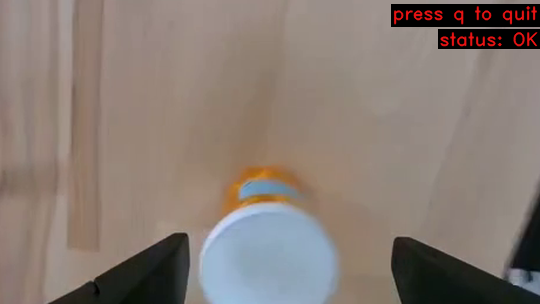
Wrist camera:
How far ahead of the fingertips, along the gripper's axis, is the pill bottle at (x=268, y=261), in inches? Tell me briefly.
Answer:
Looks like 0.5 in.
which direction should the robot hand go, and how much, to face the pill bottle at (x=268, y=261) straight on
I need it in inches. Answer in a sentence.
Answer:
Move the gripper 0.3 in to the left and 0.4 in down.
